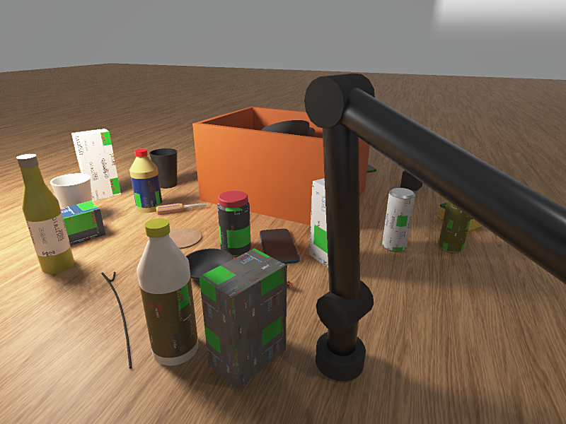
i need the depth for the bottle at (145, 183)
Answer:
96.5 centimeters.
Work out how far the bottle at (145, 183) is from the bowl at (206, 261).
Answer:
Around 32.3 centimeters, point to point.
How far is the box at (245, 314) located from pixel (172, 165)?
Answer:
Roughly 77.4 centimeters.
Quick one: pixel (482, 369) or the bowl at (206, 261), which is farther out from the camera?
Answer:
The farther one is the bowl at (206, 261).
So which is further, pixel (221, 174) or the box at (245, 314)?
Answer:
That's pixel (221, 174).
Would you say pixel (512, 198) or pixel (330, 97) is farther from the camera?
Answer:
The farther one is pixel (330, 97).
